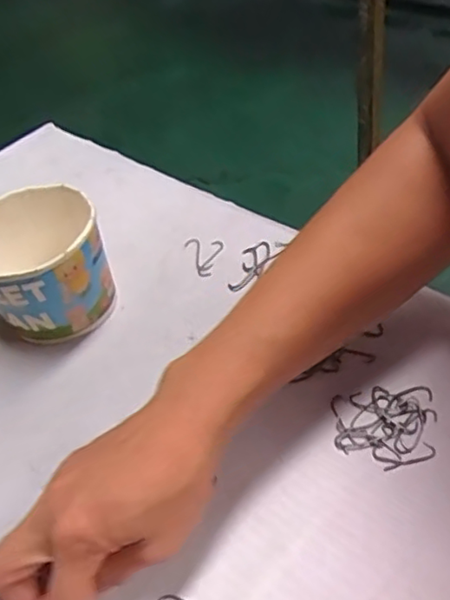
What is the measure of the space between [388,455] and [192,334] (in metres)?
0.160

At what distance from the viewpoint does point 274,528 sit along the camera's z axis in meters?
0.314

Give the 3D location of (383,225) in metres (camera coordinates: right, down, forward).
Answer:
(0.084, -0.038, 0.310)

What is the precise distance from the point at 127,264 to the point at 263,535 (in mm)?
247

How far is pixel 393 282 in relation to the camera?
31.8 centimetres

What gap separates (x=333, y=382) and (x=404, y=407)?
48 mm

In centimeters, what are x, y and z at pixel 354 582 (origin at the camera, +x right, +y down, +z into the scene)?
(6.6, 14.4, 28.7)

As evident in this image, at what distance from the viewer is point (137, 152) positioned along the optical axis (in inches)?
99.68

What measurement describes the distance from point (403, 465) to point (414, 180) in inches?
6.22

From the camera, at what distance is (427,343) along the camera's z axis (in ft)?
1.256

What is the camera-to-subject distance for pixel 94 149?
0.619 m

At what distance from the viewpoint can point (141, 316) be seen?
441 millimetres

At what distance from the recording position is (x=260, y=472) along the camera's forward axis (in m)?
0.342

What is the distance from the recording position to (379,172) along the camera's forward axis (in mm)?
324

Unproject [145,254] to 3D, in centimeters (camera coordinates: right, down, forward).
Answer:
(-5.9, -3.3, 48.8)

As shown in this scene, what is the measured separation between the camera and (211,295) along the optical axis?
1.462 feet
